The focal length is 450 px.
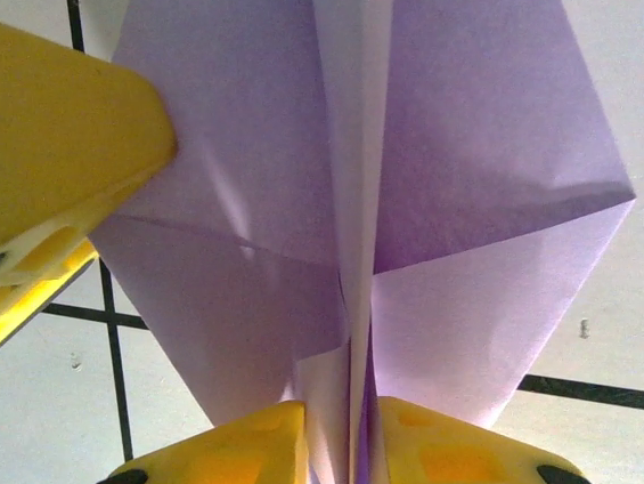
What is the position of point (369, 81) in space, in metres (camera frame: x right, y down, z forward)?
(0.010, -0.033, 0.094)

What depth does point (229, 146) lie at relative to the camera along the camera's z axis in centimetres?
10.8

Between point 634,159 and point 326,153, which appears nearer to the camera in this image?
point 634,159

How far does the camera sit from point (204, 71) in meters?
0.11

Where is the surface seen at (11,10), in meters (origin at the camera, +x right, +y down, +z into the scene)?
(-0.086, -0.064, 0.126)

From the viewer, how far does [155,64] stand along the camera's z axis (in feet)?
0.37

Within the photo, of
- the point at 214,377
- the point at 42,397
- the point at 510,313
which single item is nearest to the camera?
the point at 510,313

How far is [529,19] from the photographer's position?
8.2 centimetres

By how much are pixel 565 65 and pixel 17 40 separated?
87 mm

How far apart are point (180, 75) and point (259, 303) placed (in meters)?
0.06

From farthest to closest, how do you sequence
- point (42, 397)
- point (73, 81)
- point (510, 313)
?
1. point (42, 397)
2. point (510, 313)
3. point (73, 81)

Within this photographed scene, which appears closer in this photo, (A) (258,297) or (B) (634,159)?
(B) (634,159)

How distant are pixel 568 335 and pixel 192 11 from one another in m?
0.11

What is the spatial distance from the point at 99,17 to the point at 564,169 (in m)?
0.12

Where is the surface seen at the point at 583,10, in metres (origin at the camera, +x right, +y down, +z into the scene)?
(0.046, -0.041, 0.079)

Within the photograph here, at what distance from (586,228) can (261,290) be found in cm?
6.9

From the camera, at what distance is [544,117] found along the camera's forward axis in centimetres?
8.4

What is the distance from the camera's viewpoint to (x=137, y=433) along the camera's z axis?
5.54 inches

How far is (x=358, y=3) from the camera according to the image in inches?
3.59

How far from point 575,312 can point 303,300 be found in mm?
57

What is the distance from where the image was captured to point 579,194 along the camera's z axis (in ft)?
0.28

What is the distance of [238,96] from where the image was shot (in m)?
0.11
